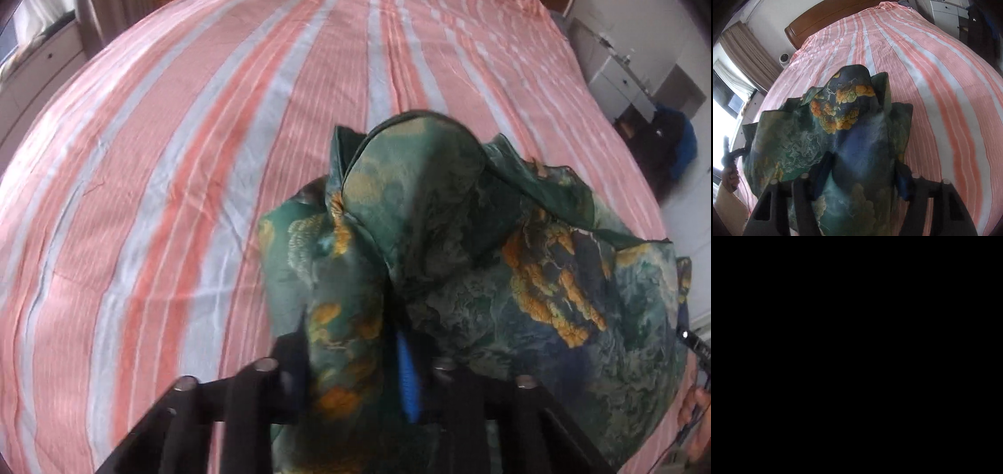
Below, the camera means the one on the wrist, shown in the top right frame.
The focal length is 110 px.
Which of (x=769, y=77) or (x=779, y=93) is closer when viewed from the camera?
(x=779, y=93)

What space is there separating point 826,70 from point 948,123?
0.444 m

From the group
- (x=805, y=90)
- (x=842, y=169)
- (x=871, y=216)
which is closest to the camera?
(x=871, y=216)

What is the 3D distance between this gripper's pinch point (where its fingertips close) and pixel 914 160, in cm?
7.8

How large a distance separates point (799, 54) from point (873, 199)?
1.472 meters

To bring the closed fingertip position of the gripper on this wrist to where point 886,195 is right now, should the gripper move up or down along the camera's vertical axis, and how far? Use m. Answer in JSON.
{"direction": "down", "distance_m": 0.025}

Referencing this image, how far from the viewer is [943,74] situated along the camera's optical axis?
18.1cm

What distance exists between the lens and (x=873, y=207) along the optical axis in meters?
0.075

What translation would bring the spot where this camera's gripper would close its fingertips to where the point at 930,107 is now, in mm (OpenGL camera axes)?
(123, 68, -36)

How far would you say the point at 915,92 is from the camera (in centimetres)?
19.3

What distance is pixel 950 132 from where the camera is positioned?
13.1cm

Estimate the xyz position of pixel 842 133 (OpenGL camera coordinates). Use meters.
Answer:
(-0.017, -0.009, -0.112)

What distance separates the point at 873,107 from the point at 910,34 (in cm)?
50.1

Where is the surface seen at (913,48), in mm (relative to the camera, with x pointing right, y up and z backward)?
(180, 256, -277)

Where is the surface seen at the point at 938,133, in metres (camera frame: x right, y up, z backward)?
(0.122, -0.012, -0.140)

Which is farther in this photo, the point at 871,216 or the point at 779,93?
the point at 779,93

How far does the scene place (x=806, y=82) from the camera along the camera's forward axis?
0.428 meters

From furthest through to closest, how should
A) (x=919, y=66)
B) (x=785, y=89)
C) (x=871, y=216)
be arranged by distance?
(x=785, y=89)
(x=919, y=66)
(x=871, y=216)

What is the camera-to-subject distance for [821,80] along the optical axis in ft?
1.231

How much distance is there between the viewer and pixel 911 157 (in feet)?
0.464

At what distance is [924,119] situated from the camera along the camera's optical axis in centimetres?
16.1

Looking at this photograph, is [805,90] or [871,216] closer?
[871,216]

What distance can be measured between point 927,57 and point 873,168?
0.317m

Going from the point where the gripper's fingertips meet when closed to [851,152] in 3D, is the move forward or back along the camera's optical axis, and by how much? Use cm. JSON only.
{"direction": "back", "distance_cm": 3.0}

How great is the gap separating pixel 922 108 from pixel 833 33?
1.227m

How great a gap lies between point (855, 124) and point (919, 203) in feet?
0.291

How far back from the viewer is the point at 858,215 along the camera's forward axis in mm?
70
